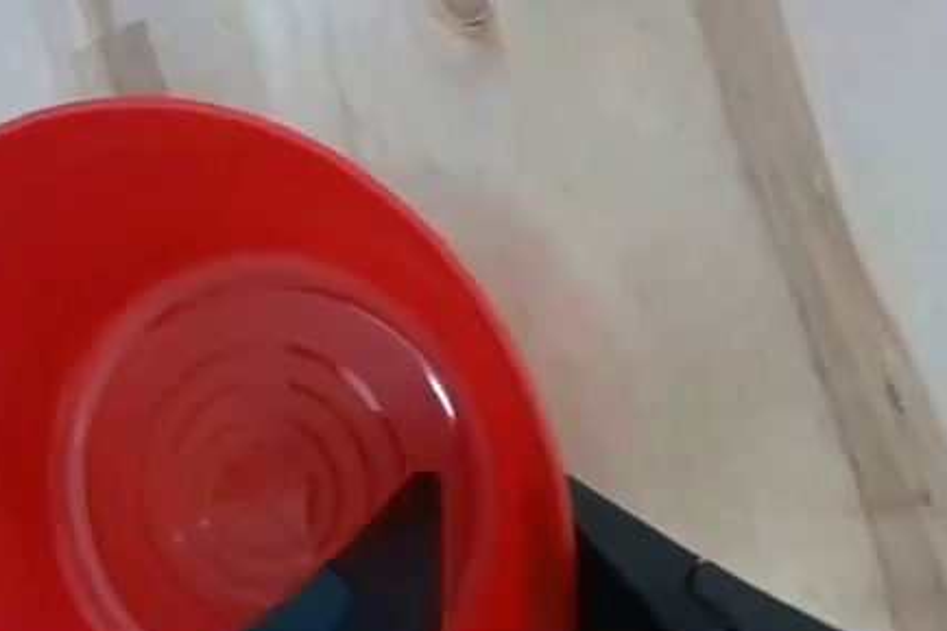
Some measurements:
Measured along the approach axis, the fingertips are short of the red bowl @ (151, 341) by 1.3in.
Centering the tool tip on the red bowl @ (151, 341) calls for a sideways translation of 2.5in left.
